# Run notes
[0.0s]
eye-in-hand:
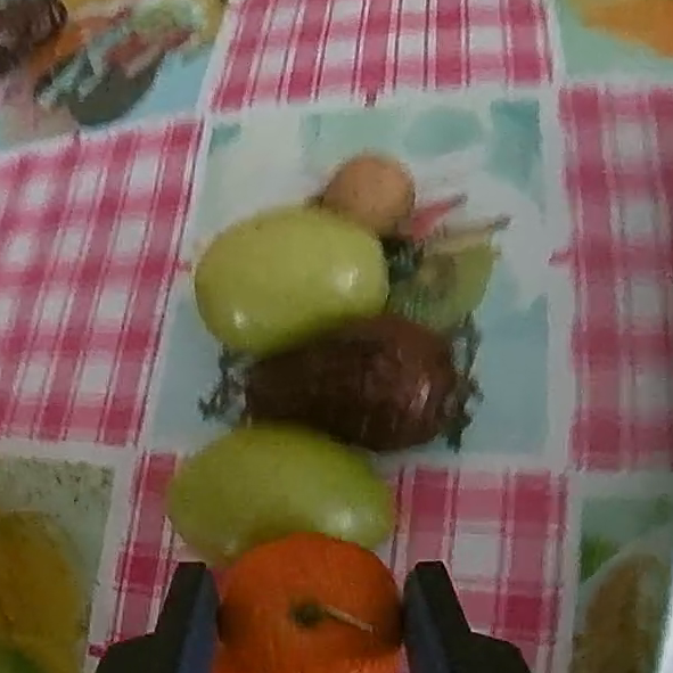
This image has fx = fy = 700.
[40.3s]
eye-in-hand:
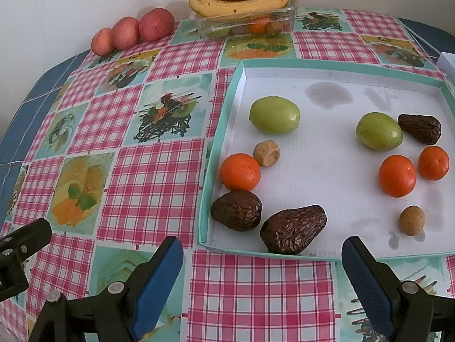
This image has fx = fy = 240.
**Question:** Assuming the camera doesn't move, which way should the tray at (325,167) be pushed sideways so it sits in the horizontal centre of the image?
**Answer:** left

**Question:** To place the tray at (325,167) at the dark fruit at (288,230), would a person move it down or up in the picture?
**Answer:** down

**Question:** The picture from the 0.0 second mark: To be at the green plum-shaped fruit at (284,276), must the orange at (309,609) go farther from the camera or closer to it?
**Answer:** farther

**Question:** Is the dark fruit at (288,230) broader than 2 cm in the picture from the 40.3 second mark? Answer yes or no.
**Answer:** yes

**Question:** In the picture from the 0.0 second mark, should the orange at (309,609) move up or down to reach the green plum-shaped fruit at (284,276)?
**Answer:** up

